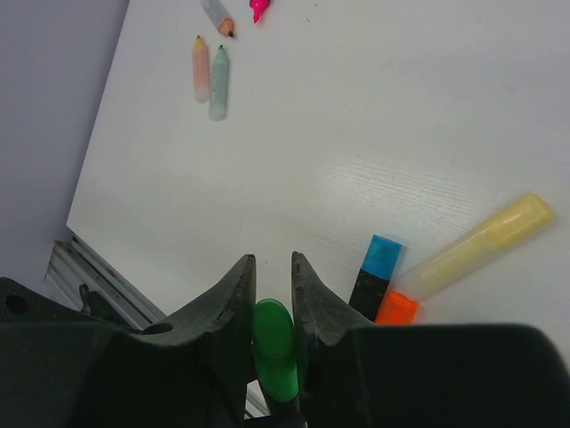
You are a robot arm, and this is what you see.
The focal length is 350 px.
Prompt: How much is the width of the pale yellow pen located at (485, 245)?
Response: 2.7cm

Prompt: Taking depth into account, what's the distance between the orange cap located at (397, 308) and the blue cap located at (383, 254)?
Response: 4.5cm

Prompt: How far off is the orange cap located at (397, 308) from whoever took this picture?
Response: 28.2cm

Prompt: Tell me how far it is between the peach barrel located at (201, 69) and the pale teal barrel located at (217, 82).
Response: 4.3cm

